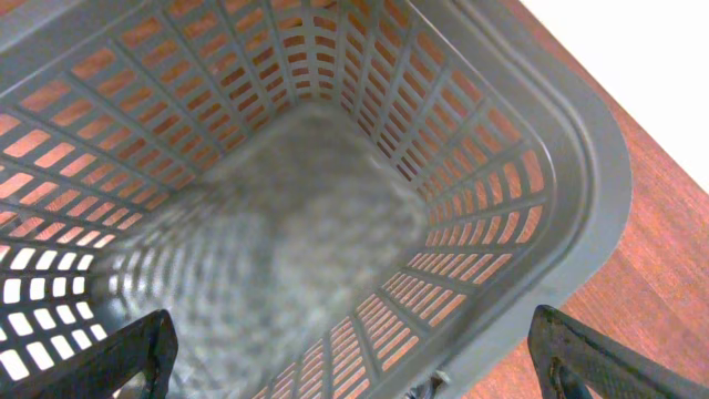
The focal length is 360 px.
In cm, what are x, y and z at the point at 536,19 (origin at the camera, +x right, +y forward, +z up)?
(26.5, 52.3, 26.6)

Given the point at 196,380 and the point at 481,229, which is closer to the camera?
the point at 481,229

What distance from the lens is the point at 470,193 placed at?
0.314 metres

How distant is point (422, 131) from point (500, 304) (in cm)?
18.6

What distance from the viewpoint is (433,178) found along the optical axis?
1.205 ft

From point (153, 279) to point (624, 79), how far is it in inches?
25.31

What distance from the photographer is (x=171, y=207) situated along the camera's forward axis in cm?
41.6

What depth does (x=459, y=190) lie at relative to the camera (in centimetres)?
33.1

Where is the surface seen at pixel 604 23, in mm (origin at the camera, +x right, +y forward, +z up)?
(315, 452, 224)

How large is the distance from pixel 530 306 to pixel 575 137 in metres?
0.090

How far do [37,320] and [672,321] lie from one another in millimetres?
688

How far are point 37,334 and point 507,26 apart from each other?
0.427 meters

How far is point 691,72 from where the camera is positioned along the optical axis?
0.406 metres

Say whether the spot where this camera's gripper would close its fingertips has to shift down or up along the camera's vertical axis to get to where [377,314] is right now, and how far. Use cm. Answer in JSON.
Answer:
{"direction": "down", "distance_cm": 6.4}

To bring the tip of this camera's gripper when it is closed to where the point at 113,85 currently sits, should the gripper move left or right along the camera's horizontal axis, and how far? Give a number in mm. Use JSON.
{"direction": "left", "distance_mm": 172}

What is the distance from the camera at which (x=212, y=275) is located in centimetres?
40.9

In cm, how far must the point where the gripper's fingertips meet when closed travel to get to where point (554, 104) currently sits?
16.5

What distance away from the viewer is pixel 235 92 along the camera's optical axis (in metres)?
0.351

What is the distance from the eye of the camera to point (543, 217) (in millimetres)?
201

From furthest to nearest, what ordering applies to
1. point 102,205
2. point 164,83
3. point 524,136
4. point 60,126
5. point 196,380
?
point 196,380, point 102,205, point 164,83, point 60,126, point 524,136

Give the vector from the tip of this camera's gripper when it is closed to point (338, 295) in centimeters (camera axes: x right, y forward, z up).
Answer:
(-1.9, 31.2, -7.4)

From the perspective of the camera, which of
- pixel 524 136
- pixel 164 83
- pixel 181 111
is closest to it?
pixel 524 136

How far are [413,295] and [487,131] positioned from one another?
0.134m

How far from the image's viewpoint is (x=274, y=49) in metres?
0.332

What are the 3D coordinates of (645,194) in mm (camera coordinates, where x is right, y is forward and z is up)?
(384, 472, 8)

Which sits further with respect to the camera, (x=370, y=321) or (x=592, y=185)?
(x=370, y=321)
